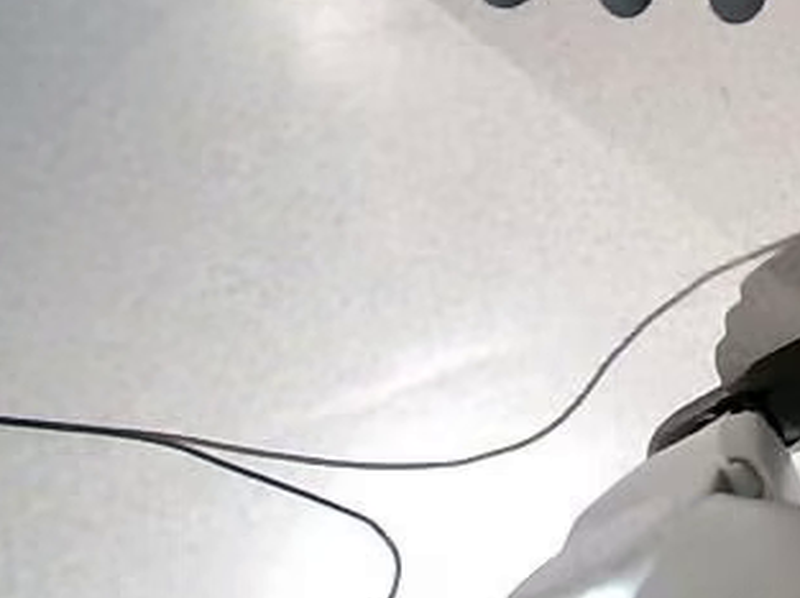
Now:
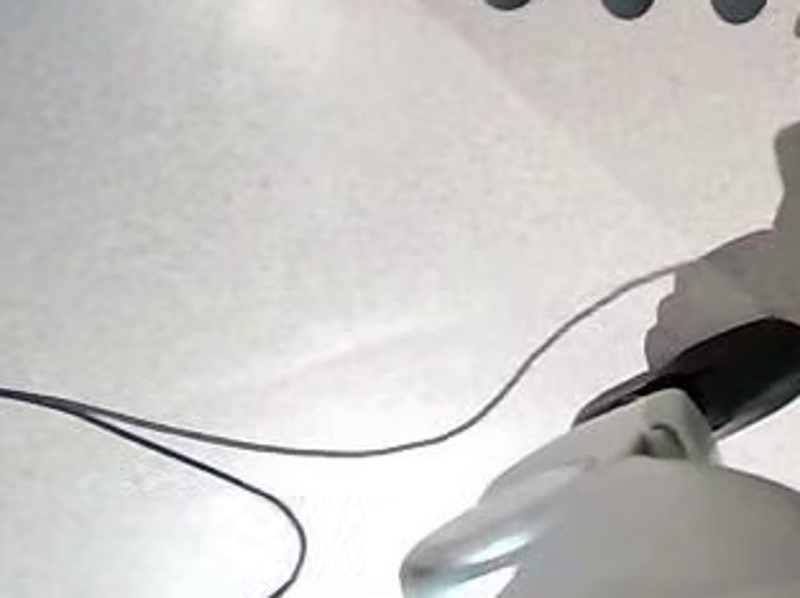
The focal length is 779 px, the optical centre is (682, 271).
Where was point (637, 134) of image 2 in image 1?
[694, 146]
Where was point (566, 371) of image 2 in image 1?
[639, 388]
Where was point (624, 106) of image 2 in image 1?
[679, 119]
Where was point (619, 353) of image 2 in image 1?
[690, 369]
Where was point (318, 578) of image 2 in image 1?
[415, 595]
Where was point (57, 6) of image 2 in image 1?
[134, 61]
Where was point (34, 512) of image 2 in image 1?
[150, 545]
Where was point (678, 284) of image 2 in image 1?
[743, 295]
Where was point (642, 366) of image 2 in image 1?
[715, 381]
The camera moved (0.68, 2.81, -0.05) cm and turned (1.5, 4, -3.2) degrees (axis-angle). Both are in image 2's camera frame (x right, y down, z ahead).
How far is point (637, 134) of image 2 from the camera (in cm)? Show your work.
Same point in image 1: (694, 146)
Lens distortion: small
Corrected for the turn = (694, 146) rotated by (-1.5, -4, 3.2) degrees = (646, 166)
Parallax in y = 166 − 134 = 32 px
Pixels from centre = 166 − 271 = -105 px
Depth = (focal length × move down − pixels from centre × move ahead) ÷ parallax = (779 × 2.81 − (-105) × (-0.05)) ÷ 32 = (2188.99 − 5.25) ÷ 32 = 2183.74 ÷ 32 = 68.2 cm
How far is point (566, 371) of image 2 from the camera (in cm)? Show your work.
Same point in image 1: (639, 388)
Lens distortion: small
Corrected for the turn = (639, 388) rotated by (-1.5, -4, 3.2) degrees = (577, 406)
Parallax in y = 406 − 371 = 35 px
Pixels from centre = 406 − 271 = 135 px
Depth = (focal length × move down − pixels from centre × move ahead) ÷ parallax = (779 × 2.81 − 135 × (-0.05)) ÷ 35 = (2188.99 − (-6.75)) ÷ 35 = 2195.74 ÷ 35 = 62.7 cm
